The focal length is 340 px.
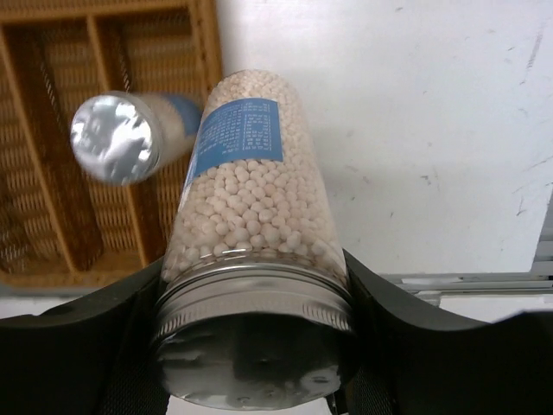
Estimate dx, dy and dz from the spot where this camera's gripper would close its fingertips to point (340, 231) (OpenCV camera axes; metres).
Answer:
(0.084, 0.006, 0.263)

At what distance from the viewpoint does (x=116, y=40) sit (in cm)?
32.1

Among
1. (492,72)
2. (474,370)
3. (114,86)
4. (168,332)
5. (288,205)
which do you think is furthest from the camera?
(492,72)

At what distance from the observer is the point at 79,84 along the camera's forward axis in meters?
0.354

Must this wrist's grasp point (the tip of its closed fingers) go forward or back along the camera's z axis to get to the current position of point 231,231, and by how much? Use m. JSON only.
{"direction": "back", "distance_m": 0.052}

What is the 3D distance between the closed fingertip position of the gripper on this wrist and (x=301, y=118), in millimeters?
67

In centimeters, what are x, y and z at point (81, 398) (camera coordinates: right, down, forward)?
(-3.9, 3.7, 6.7)

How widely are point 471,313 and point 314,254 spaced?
44.6 cm

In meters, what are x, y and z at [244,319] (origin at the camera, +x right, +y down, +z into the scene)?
(-0.007, 0.024, 0.076)

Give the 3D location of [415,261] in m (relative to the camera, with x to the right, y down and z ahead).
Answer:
(0.174, 0.062, 0.424)

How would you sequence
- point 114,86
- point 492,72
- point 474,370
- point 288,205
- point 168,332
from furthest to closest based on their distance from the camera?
point 492,72 → point 114,86 → point 288,205 → point 168,332 → point 474,370

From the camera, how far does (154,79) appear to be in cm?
35.1

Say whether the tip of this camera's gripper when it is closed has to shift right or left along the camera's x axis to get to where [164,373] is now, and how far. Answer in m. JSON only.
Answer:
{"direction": "left", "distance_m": 0.023}

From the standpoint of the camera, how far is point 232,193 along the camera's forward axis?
0.358ft

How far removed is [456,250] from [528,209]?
0.299ft

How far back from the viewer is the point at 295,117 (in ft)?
0.519

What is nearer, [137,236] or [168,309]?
[168,309]

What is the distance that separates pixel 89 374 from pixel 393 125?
0.361 metres

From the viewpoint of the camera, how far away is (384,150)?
14.72 inches

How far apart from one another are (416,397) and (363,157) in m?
0.337

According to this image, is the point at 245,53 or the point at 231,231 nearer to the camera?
the point at 231,231

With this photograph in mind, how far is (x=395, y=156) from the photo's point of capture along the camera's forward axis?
1.232 feet

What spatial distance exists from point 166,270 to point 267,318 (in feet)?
0.130

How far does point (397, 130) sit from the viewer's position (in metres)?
0.365

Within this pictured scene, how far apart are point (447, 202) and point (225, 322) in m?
0.382

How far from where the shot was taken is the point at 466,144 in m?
0.367

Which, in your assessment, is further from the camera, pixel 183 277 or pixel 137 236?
pixel 137 236
